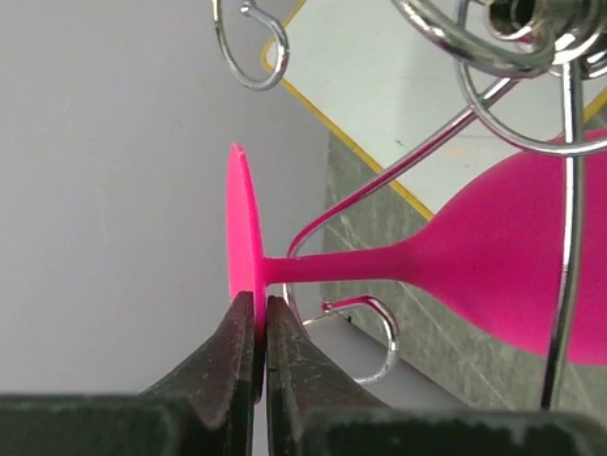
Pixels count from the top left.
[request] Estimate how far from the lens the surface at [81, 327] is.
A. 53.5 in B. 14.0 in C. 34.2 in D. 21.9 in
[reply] D.
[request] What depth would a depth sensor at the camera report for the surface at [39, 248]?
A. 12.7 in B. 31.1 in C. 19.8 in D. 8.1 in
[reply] C.
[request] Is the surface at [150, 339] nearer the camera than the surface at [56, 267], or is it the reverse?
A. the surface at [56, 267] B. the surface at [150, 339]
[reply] A.
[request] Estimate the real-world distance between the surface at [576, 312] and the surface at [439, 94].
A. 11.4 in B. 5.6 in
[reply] A.
